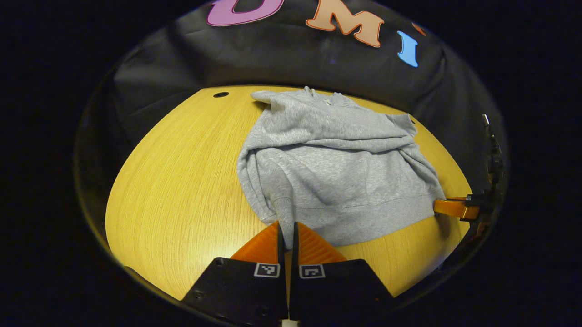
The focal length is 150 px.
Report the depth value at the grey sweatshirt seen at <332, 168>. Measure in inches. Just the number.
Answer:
8
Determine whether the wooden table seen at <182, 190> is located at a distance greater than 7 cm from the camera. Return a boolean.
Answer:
True
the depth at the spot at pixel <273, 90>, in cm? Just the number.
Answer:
43
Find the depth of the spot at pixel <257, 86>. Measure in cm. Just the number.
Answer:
45
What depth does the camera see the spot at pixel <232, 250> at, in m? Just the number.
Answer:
0.11
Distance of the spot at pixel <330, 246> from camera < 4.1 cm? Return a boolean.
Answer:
False
